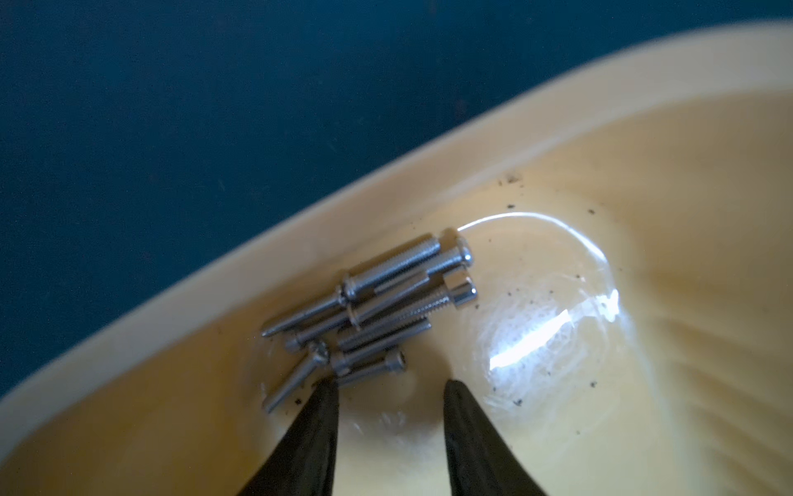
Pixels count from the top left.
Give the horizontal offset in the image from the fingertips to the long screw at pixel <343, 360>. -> The lateral offset of the long screw at pixel <343, 360> from the gripper fingertips is 1.7 centimeters to the left.
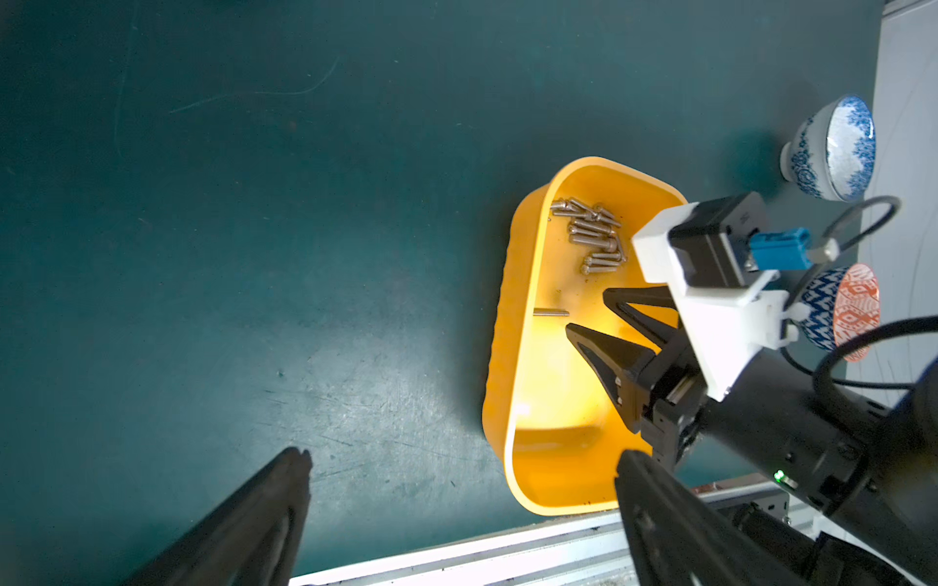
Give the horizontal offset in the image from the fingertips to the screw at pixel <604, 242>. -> The lateral offset of the screw at pixel <604, 242> from the gripper fingertips is 13.0 centimeters to the right.
